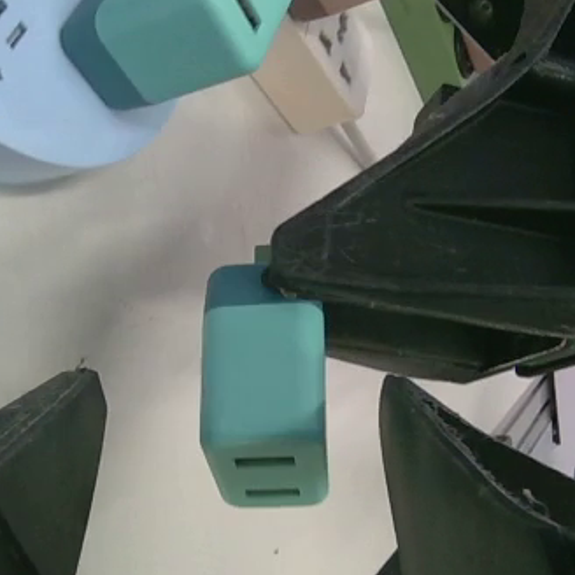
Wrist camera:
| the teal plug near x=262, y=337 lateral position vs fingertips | 5 mm to the right |
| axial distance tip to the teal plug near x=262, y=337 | 5 mm |
